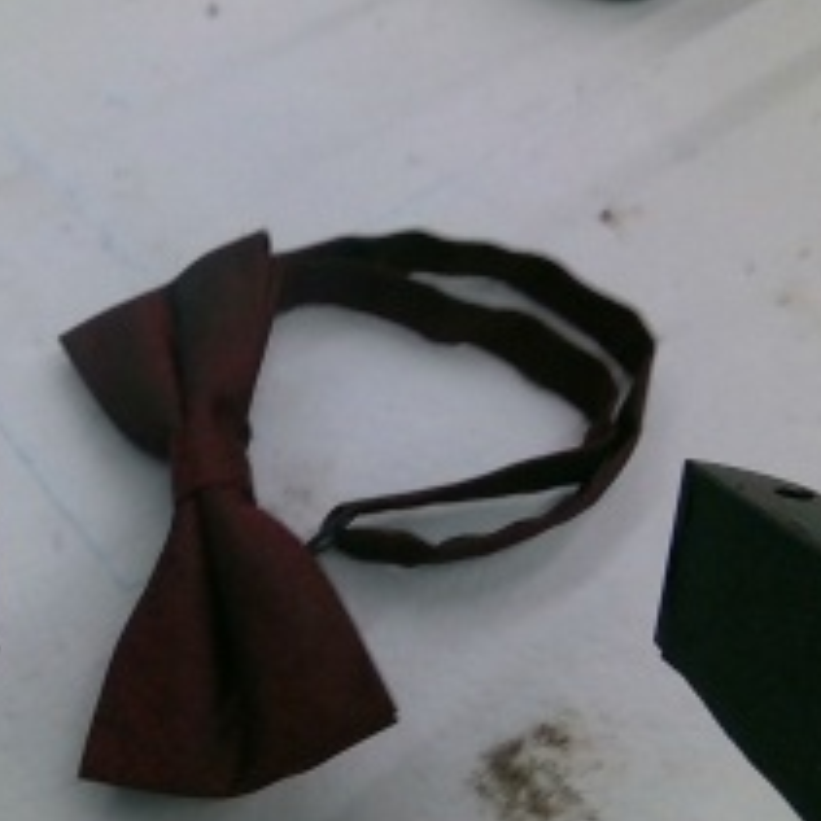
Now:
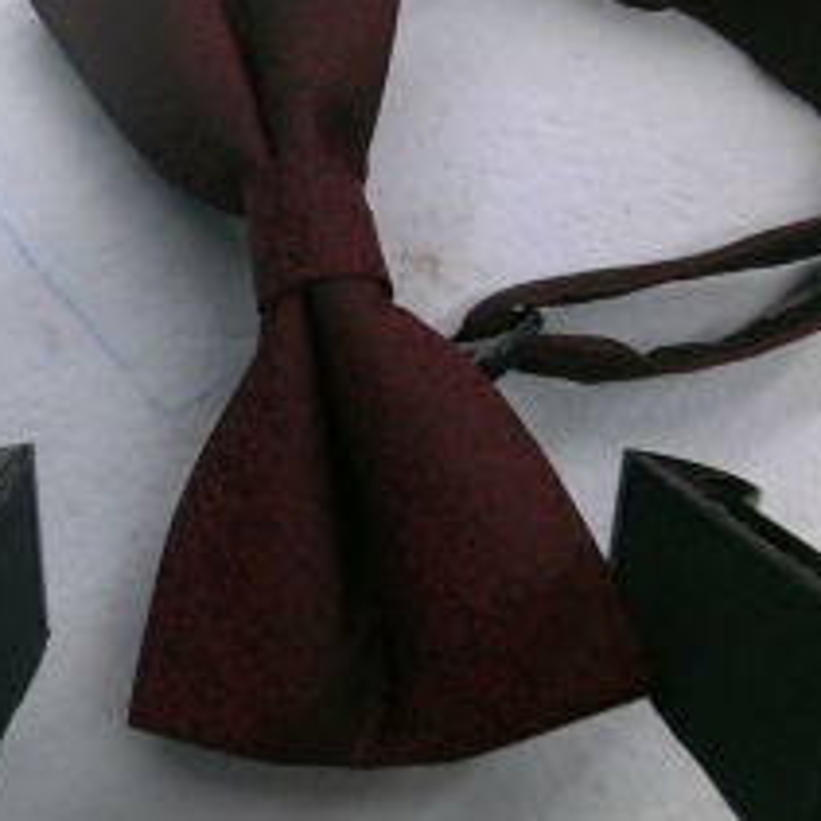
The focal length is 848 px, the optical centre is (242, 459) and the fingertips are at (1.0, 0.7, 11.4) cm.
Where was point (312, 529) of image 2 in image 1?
[198, 638]
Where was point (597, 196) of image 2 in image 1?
[416, 453]
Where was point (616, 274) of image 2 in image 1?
[421, 493]
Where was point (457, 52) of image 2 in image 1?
[326, 371]
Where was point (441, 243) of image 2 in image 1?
[312, 482]
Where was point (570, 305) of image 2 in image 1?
[383, 510]
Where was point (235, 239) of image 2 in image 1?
[167, 475]
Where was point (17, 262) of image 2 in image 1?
[41, 496]
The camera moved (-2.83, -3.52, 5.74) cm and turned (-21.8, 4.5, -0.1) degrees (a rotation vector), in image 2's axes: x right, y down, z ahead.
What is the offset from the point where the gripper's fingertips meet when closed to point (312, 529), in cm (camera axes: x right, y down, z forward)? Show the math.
Same point in image 1: (198, 638)
Lens distortion: small
Corrected for the turn = (198, 638) rotated by (21.8, -4.5, 0.1) degrees = (131, 311)
Disparity in y = 311 - 529 = -218 px
Pixels from centre = 311 - 459 = -148 px
Depth = (focal length * move down - pixels from centre * move ahead) / disparity = (848 * (-3.52) - (-148) * 5.74) / (-218) = (-2984.96 - (-849.52)) / (-218) = -2135.44 / (-218) = 9.8 cm
Right of the camera = (x - centre x) * depth / focal length = (312 - 242) * 9.8 / 848 = 0.8 cm
Down from the camera = (y - centre y) * depth / focal length = (529 - 459) * 9.8 / 848 = 0.8 cm
From the fingertips = (right, down, depth) - fingertips = (0.8, 0.8, 9.8) - (1.0, 0.7, 11.4) = (-0.2, 0.1, -1.6) cm
Would the fingertips close on that exact spot? yes
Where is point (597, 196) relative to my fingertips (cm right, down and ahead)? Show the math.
Same point in image 1: (416, 453)
Lens distortion: small
Corrected for the turn = (416, 453) rotated by (21.8, -4.5, 0.1) degrees = (358, 115)
Disparity in x = 358 - 597 = -239 px
Pixels from centre = 358 - 242 = 116 px
Depth = (focal length * move right - pixels from centre * move ahead) / disparity = (848 * (-2.83) - 116 * 5.74) / (-239) = (-2399.84 - 665.84) / (-239) = -3065.68 / (-239) = 12.8 cm
Right of the camera = (x - centre x) * depth / focal length = (597 - 242) * 12.8 / 848 = 5.4 cm
Down from the camera = (y - centre y) * depth / focal length = (196 - 459) * 12.8 / 848 = -4.0 cm
From the fingertips = (right, down, depth) - fingertips = (5.4, -4.0, 12.8) - (1.0, 0.7, 11.4) = (4.4, -4.7, 1.4) cm
Would the fingertips close on that exact spot? no
